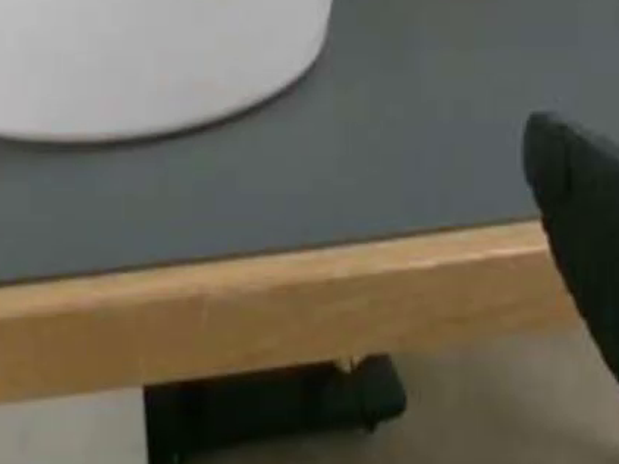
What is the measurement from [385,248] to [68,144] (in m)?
0.120

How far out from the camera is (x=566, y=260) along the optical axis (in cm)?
12.7

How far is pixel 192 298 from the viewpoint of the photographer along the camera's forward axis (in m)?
0.210

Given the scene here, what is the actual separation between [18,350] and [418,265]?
12.1cm

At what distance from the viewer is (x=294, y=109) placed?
287mm

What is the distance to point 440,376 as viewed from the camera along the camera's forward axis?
140.3 cm

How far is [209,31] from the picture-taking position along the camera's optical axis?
0.809 ft

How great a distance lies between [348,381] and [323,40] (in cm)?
98.9

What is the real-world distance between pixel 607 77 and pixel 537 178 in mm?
208

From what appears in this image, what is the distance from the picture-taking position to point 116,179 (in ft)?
0.792

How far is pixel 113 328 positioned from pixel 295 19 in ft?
0.401

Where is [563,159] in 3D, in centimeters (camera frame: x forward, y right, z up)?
(12.4, 4.1, 0.9)

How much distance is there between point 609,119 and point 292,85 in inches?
4.77

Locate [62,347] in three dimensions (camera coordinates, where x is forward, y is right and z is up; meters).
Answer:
(0.206, -0.073, -0.026)

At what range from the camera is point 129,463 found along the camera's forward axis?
1081 millimetres

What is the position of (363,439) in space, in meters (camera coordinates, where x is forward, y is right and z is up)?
(1.273, 0.084, -0.261)

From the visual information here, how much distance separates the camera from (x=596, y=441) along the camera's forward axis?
1.324 m

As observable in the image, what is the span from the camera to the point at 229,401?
4.107 feet
